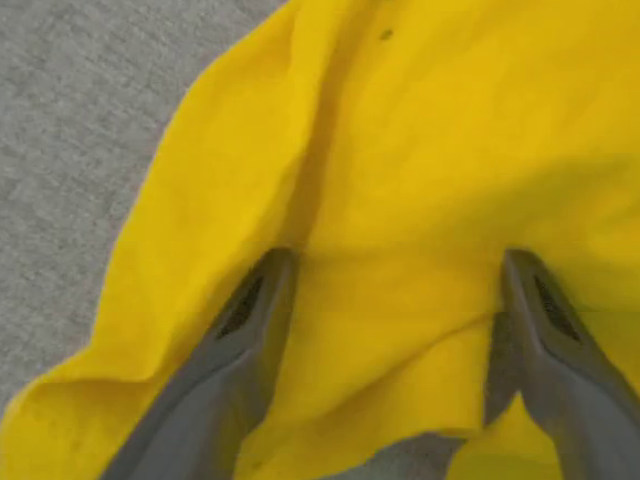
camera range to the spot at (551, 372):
8cm
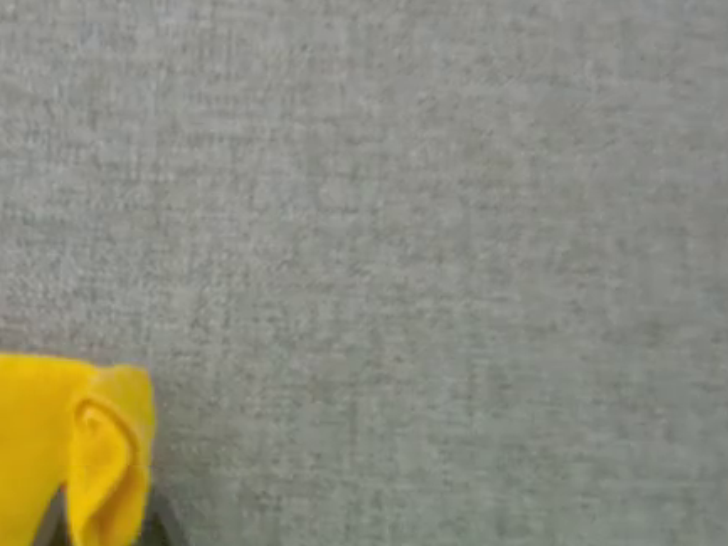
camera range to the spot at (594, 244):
12cm
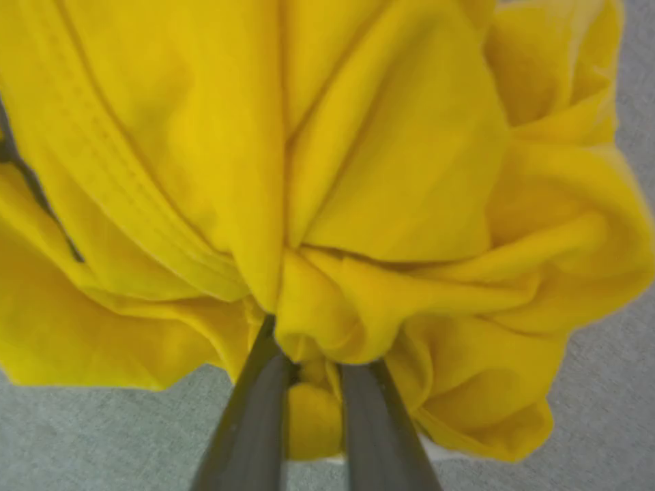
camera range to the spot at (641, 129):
14cm
